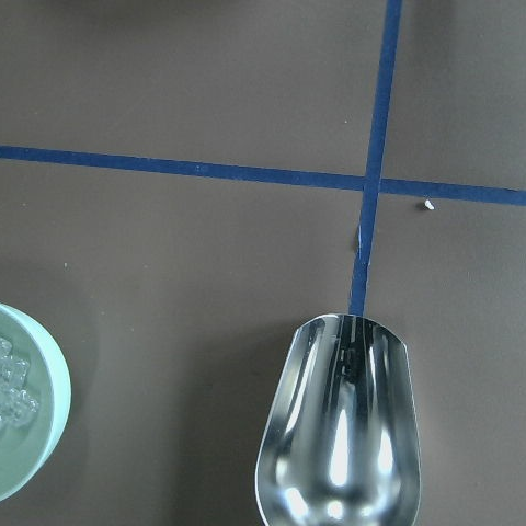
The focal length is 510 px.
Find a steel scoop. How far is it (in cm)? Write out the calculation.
Pixel: (338, 462)
Endpoints: (269, 420), (414, 420)
Size in the image = 414 − 269 = 145 px
True size ≈ 8.9 cm
Depth = focal length × true size / size in the image = 510 × 8.9 / 145 = 31.3 cm
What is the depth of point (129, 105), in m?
0.372
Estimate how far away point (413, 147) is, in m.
0.336
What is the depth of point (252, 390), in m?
0.348
